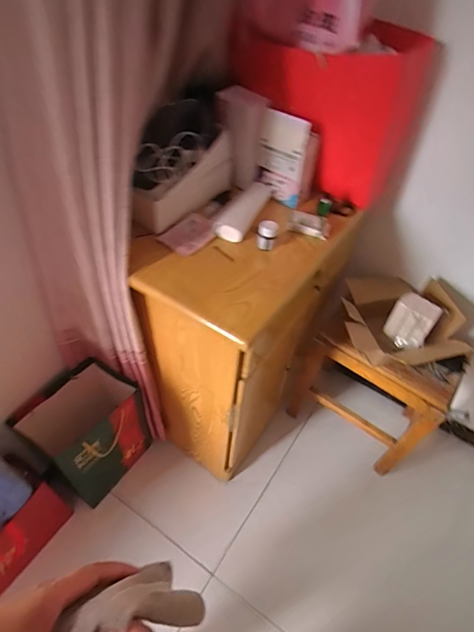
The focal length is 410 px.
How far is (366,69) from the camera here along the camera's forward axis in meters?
0.66

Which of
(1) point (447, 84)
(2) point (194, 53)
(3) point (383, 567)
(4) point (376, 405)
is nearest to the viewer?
(2) point (194, 53)

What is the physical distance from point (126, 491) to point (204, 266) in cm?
78.0

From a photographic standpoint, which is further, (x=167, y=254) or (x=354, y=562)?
(x=354, y=562)

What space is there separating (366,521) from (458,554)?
0.845 ft

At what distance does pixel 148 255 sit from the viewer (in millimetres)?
732

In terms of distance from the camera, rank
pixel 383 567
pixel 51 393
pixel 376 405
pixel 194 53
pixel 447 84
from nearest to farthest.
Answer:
pixel 194 53, pixel 447 84, pixel 51 393, pixel 383 567, pixel 376 405

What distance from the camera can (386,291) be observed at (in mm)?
1064

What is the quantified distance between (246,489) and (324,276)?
27.91 inches

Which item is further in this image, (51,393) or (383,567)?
(383,567)

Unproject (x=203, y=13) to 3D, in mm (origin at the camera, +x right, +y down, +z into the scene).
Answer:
(-55, -497, 672)

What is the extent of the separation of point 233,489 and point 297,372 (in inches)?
15.68

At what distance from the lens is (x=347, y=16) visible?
60.7 cm

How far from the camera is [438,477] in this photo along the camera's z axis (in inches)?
50.44

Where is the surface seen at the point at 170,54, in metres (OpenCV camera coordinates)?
(-0.107, -0.417, 0.651)

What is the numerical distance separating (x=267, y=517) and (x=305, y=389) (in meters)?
0.40

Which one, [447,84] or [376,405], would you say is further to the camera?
[376,405]

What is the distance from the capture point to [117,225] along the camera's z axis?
640mm

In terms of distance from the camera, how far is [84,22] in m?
0.46

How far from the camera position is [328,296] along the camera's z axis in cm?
110.3

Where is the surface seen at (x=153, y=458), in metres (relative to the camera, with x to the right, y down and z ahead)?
(-0.250, 0.428, 1.222)

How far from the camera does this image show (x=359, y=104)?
0.70 metres

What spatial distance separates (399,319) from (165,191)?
0.59 m
